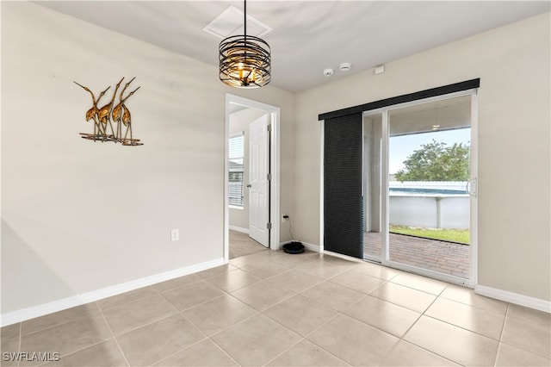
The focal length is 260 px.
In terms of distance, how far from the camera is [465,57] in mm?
2578

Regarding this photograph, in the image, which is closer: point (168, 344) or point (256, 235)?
point (168, 344)

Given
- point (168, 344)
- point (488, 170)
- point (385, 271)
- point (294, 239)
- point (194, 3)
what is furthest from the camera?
point (294, 239)

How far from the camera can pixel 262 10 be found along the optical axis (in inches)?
83.4

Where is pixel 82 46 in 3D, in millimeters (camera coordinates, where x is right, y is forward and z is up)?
(-1683, 2291, 1196)

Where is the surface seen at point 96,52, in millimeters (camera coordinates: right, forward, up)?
(-1606, 2365, 1173)

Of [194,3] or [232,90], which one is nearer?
[194,3]

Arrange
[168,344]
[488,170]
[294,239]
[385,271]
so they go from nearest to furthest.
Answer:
[168,344] → [488,170] → [385,271] → [294,239]

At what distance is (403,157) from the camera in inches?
125

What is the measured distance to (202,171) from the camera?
3.10 metres

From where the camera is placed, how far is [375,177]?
3.40 meters

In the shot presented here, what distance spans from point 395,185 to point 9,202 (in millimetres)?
3711

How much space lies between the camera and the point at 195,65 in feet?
9.96

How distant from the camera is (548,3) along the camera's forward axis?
81.0 inches

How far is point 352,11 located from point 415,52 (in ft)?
3.74

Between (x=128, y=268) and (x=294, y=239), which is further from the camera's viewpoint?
(x=294, y=239)

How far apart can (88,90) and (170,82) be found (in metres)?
0.77

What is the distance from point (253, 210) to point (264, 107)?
181cm

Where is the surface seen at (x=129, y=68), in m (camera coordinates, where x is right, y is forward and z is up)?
(-1.42, 2.56, 1.12)

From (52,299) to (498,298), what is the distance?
385 cm

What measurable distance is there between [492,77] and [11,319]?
14.7ft

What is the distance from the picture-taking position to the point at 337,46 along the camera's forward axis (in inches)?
107

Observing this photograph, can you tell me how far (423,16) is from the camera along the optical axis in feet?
7.32
